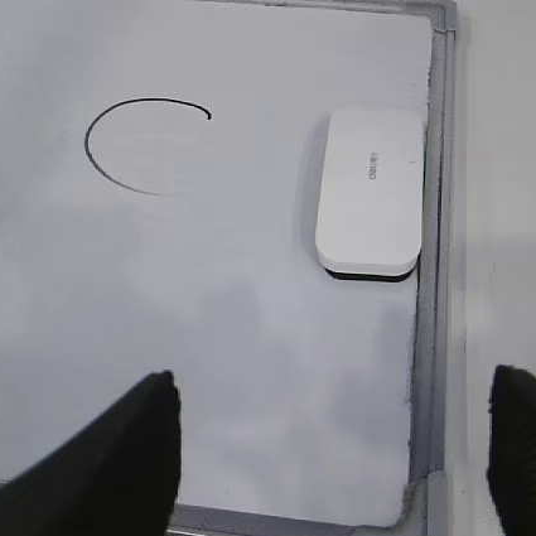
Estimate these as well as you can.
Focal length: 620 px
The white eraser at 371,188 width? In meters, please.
0.06
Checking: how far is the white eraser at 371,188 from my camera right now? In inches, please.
15
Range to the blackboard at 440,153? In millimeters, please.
429
